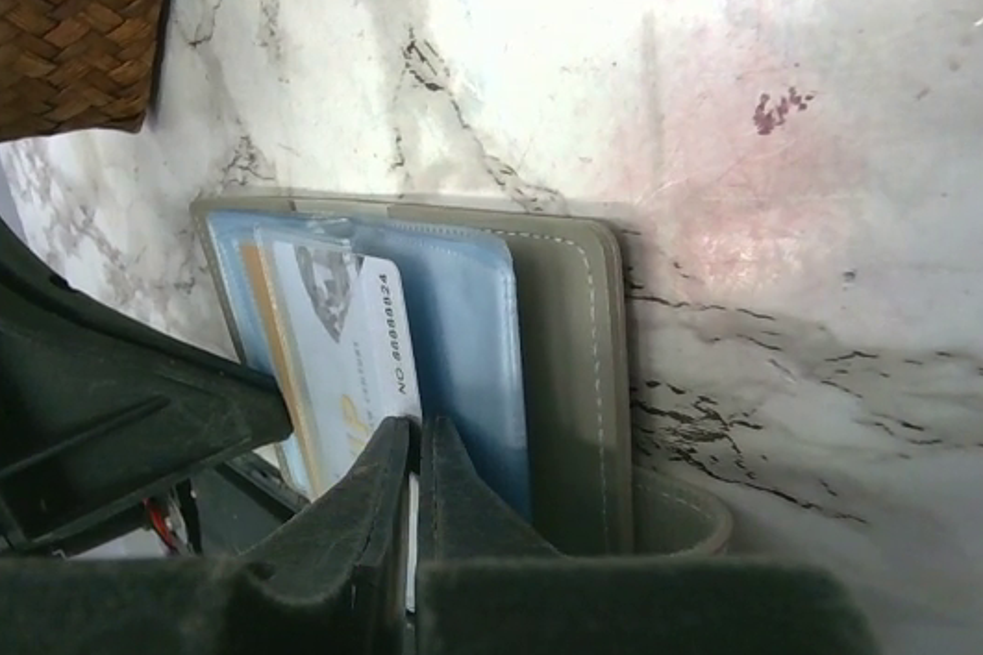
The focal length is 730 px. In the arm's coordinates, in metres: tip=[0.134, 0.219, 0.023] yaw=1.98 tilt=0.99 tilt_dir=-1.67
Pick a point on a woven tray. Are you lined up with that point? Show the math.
Woven tray: pixel (8, 6)
Where the gripper would land if lowered vertically: (471, 413)
Offset right in the picture ≈ -0.134 m
Offset up in the picture ≈ 0.080 m
Picture right, in the arm's axes = (cos(yaw), sin(yaw)) = (cos(1.98), sin(1.98)) = (-0.398, 0.917)
Picture up, in the arm's axes = (-sin(yaw), cos(yaw)) = (-0.917, -0.398)
Move = offset right * picture right + offset up * picture up = -0.134 * (-0.398, 0.917) + 0.080 * (-0.917, -0.398) = (-0.020, -0.155) m
New position = tip + move = (0.134, 0.219) + (-0.020, -0.155) = (0.114, 0.064) m
Distance to move = sqrt((-0.020)^2 + (-0.155)^2) = 0.156 m
Lined up (within 0.02 m)? 0.156 >= 0.02, so no
